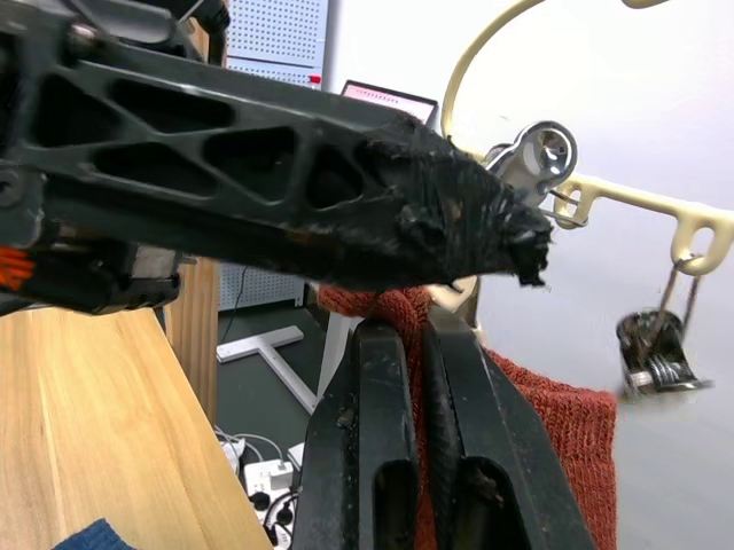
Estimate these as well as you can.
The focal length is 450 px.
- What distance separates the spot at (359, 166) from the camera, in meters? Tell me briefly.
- Somewhere near 0.066 m.
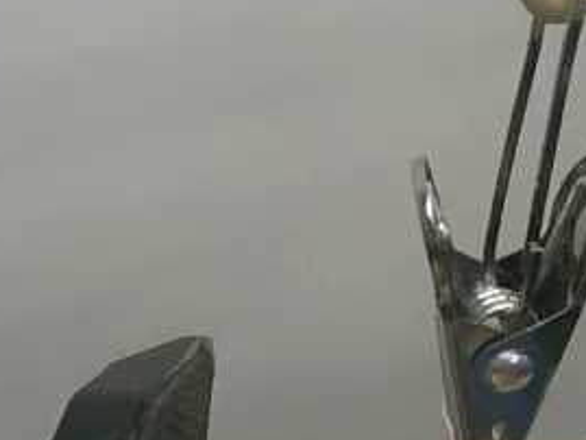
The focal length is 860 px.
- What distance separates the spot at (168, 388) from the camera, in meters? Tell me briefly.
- Somewhere near 0.081 m.
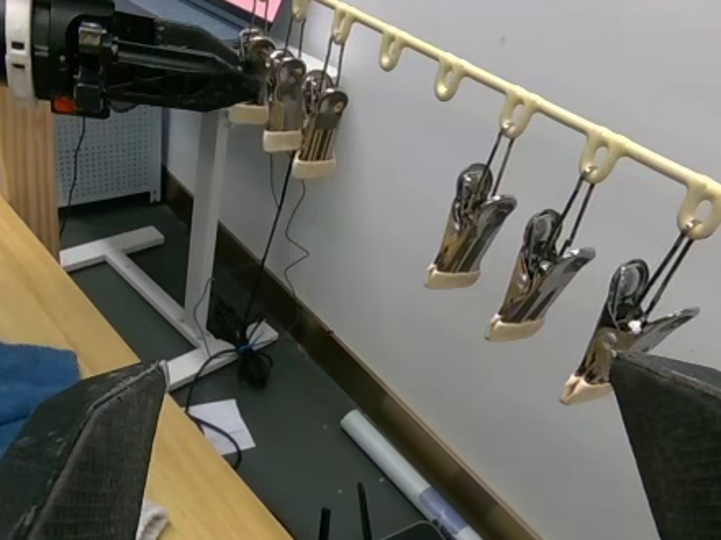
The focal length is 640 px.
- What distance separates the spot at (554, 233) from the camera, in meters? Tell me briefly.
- Somewhere near 0.220 m.
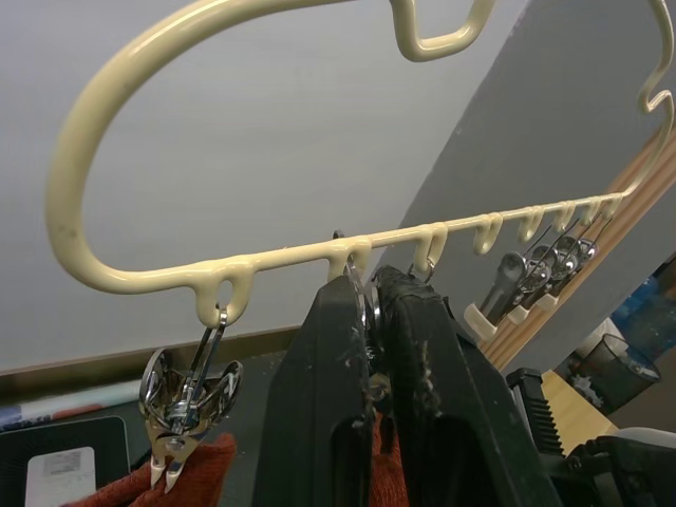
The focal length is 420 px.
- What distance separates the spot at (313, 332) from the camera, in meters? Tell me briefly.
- Somewhere near 0.074 m.
